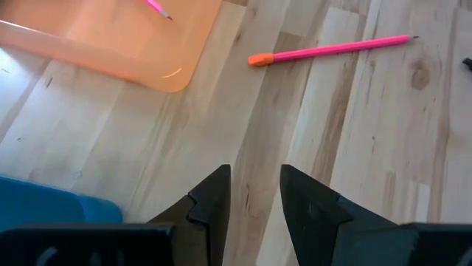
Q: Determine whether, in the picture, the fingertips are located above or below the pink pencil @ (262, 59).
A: Below.
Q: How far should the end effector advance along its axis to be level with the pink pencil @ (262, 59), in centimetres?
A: About 15.9 cm.
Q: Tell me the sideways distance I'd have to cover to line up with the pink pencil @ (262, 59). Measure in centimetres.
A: Right by 1.5 cm.
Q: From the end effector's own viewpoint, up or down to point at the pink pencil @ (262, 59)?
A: Up.
